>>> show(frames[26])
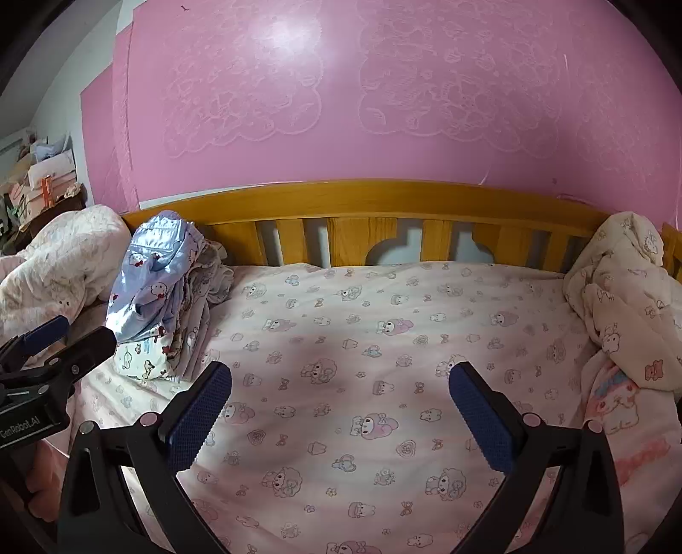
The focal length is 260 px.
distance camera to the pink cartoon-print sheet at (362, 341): 33.3 centimetres
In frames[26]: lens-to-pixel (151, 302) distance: 26.5 centimetres
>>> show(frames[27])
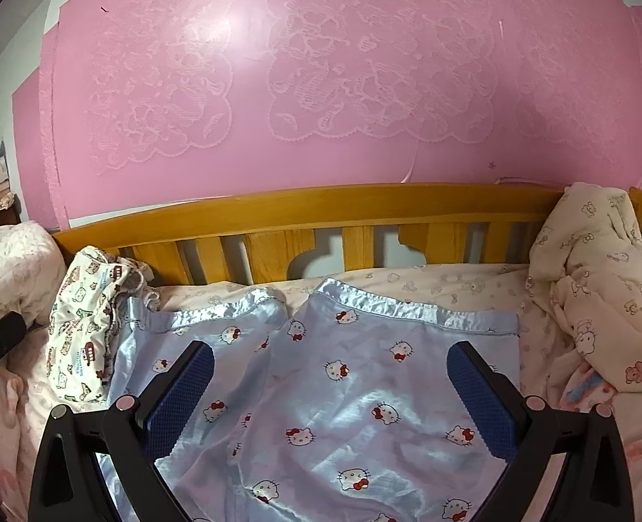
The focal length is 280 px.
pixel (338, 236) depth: 44.7 centimetres
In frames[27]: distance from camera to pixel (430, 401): 26.2 centimetres
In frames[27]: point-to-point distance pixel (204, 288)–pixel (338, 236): 24.7 centimetres
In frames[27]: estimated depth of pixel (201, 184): 44.3 centimetres
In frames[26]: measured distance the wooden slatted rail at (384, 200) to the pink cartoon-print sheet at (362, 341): 21.5 centimetres
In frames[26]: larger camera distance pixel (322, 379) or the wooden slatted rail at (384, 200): the wooden slatted rail at (384, 200)
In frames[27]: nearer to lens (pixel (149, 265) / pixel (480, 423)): pixel (480, 423)
